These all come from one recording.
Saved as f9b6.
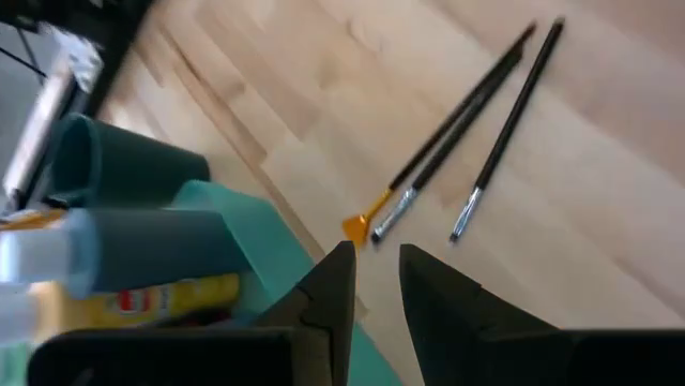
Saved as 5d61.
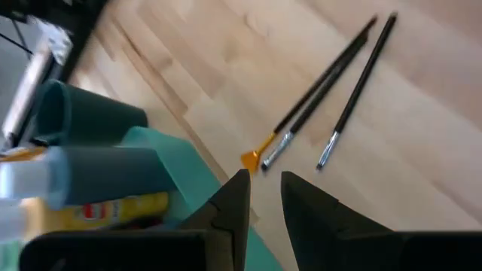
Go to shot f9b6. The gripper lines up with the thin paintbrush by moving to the right.
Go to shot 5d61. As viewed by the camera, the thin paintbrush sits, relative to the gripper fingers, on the right.
